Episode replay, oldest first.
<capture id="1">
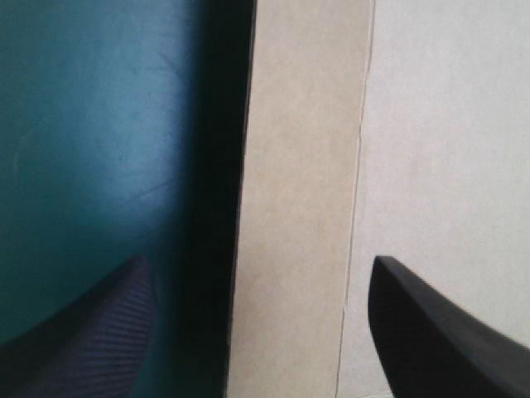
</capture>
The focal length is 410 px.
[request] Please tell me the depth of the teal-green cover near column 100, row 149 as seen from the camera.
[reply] Depth: 0.181 meters.
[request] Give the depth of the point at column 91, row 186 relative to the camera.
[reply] About 0.180 meters.
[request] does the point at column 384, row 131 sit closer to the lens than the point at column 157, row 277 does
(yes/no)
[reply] no
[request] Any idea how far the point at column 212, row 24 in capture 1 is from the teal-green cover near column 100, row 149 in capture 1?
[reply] 0.081 meters
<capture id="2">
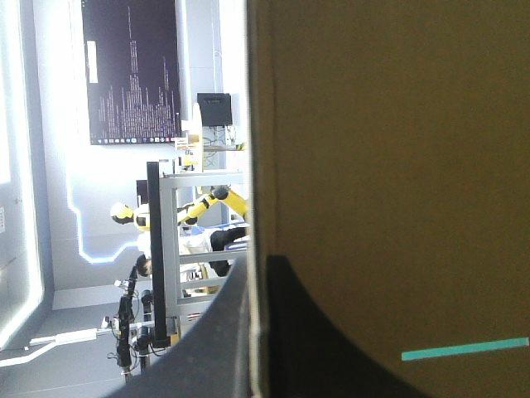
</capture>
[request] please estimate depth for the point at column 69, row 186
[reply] About 4.853 meters.
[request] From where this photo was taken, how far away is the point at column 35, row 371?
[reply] It's 3.523 meters away.
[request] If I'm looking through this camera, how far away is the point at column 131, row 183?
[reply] I'd estimate 4.992 meters.
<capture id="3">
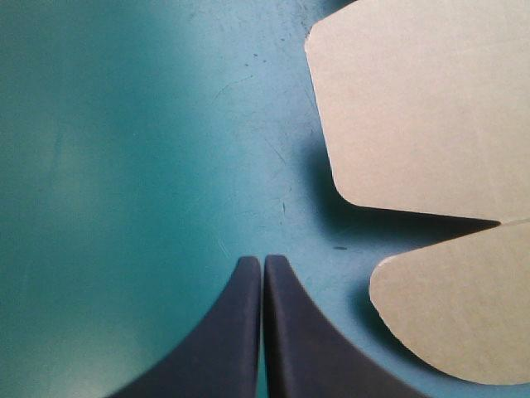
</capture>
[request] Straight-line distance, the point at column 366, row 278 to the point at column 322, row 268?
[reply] It comes to 0.032 meters.
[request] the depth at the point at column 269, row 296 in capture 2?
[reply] It's 0.095 meters away.
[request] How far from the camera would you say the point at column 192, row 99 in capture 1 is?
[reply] About 0.198 meters from the camera.
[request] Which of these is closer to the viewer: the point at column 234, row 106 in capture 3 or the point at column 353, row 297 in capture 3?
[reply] That's the point at column 353, row 297 in capture 3.
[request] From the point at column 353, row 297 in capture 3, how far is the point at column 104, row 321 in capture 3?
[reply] Estimated: 0.174 meters.
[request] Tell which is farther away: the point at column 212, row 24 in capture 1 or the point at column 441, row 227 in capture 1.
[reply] It's the point at column 441, row 227 in capture 1.
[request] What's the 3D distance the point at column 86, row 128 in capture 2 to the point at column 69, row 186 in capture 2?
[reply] Close to 0.713 meters.
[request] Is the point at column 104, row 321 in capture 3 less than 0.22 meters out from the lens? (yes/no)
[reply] no
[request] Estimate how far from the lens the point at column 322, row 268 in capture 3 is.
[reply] It's about 0.298 meters away.
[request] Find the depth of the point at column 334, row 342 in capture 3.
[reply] Close to 0.074 meters.
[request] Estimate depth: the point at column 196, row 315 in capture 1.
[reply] Depth: 0.196 meters.
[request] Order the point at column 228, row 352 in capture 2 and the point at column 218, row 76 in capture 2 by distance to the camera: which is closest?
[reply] The point at column 228, row 352 in capture 2 is nearer.
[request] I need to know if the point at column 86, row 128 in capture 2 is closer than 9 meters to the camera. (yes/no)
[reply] yes
